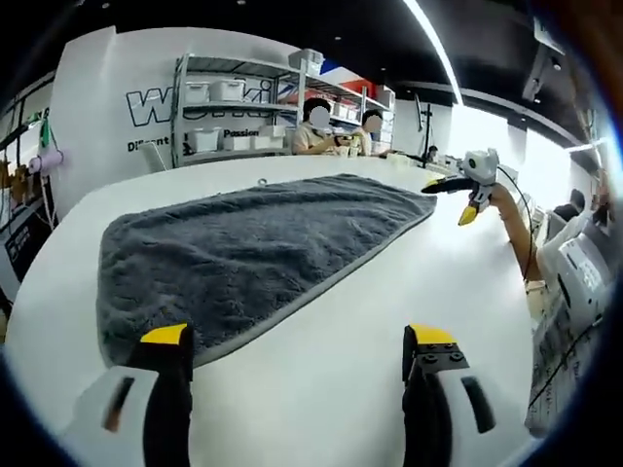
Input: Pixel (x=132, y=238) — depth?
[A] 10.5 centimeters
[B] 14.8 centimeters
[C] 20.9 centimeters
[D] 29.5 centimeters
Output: [C]
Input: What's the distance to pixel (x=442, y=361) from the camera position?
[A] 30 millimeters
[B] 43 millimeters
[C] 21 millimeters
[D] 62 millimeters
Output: [D]
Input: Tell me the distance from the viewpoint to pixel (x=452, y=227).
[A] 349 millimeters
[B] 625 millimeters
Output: [A]
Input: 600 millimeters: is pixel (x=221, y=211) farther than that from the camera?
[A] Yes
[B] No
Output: [B]
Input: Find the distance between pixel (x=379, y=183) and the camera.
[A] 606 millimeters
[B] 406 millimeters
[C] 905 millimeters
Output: [A]
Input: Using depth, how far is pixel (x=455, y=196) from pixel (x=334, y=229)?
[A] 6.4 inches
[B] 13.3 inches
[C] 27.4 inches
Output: [C]
